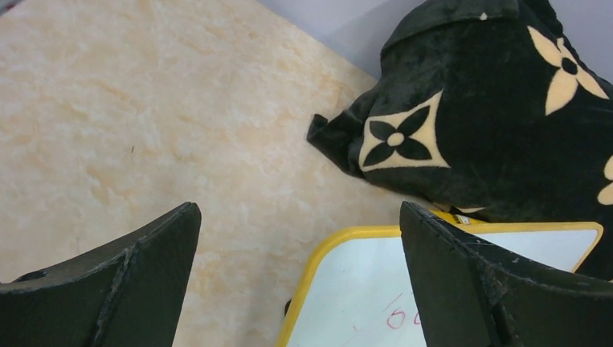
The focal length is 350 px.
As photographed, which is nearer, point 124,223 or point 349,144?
point 124,223

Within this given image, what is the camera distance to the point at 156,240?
10.3 cm

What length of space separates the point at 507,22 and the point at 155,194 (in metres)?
0.507

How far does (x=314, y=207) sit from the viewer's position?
504 millimetres

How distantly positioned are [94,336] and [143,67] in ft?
1.526

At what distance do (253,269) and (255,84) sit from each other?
11.30 inches

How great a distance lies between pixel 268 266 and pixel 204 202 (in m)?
0.112

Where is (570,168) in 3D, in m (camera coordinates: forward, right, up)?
(0.502, 0.379, 0.008)

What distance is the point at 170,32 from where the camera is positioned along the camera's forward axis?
0.511 m

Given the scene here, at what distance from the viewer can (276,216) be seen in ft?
1.539

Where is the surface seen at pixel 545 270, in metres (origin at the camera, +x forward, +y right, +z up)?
(0.082, 0.056, -0.023)

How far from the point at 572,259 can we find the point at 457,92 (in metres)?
0.234

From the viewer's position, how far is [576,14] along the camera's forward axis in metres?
0.545

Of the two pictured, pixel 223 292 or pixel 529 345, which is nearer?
pixel 529 345

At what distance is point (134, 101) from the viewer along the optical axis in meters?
0.438

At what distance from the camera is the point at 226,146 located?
47.7 centimetres

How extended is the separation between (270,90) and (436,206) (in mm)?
341

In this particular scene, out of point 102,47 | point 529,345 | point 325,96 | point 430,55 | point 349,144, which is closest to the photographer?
point 529,345

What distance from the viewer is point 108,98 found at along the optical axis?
0.423m

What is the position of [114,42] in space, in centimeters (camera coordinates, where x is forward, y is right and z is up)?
(45.8, -26.1, 17.7)

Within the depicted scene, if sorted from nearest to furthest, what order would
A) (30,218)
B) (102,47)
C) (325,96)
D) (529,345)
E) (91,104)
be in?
(529,345) < (30,218) < (91,104) < (102,47) < (325,96)

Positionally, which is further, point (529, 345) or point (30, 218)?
point (30, 218)

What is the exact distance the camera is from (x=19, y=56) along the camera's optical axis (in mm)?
392
